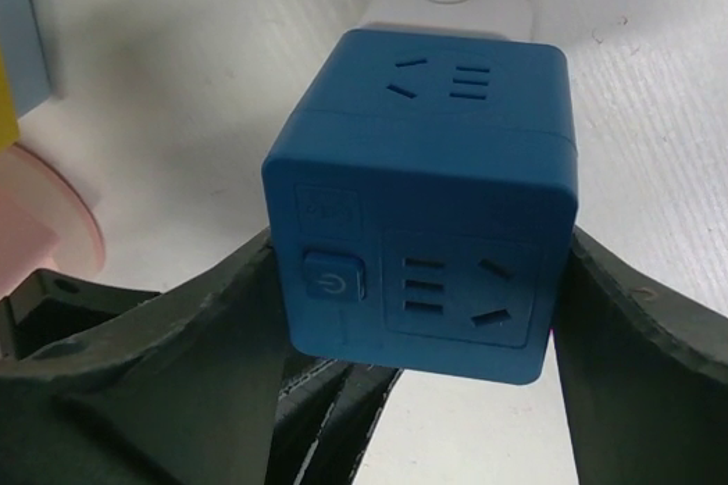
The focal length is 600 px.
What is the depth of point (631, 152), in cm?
20.3
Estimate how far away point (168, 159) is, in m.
0.260
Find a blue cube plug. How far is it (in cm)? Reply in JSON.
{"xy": [420, 168], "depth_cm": 10.8}
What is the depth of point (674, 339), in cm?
7.7
